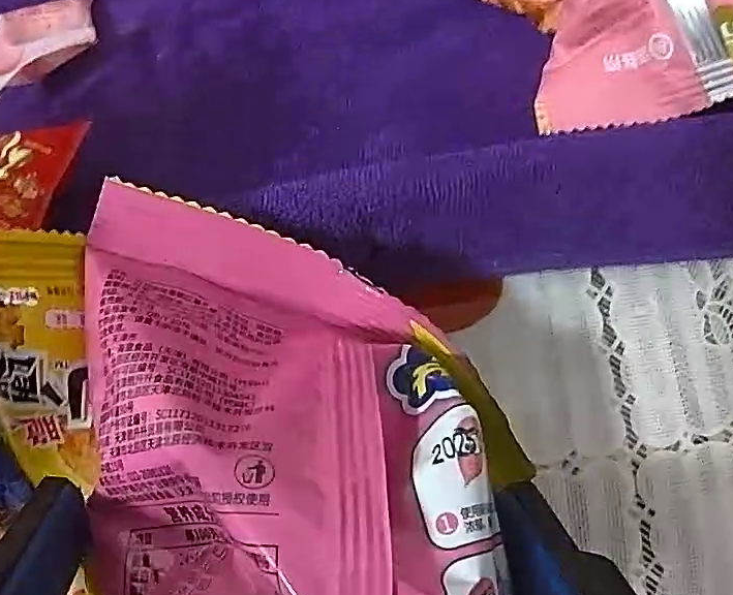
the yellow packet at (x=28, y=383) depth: 11.4 cm
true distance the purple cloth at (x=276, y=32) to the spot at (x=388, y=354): 14.9 cm
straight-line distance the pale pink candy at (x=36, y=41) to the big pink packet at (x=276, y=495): 21.2 cm
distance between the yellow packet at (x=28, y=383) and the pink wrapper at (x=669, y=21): 15.9 cm
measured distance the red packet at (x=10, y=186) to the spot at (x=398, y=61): 12.7 cm
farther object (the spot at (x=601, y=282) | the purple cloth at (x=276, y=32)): the purple cloth at (x=276, y=32)
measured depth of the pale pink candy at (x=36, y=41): 21.2 cm
